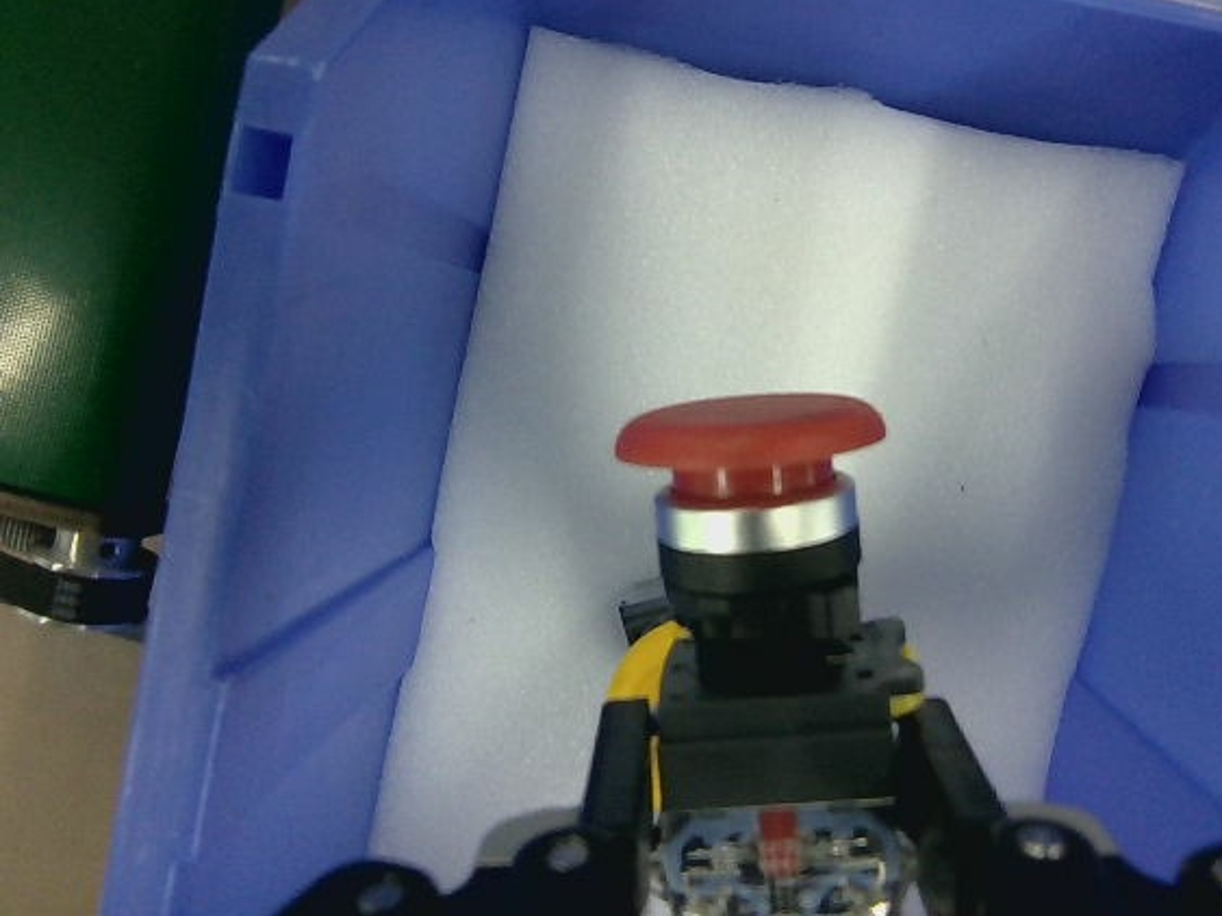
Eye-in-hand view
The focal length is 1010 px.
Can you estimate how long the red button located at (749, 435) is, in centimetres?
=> 3.8 centimetres
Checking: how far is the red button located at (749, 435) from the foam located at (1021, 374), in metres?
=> 0.123 metres
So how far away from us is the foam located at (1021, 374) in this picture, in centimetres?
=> 24.4 centimetres
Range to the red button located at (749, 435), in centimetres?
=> 14.5 centimetres
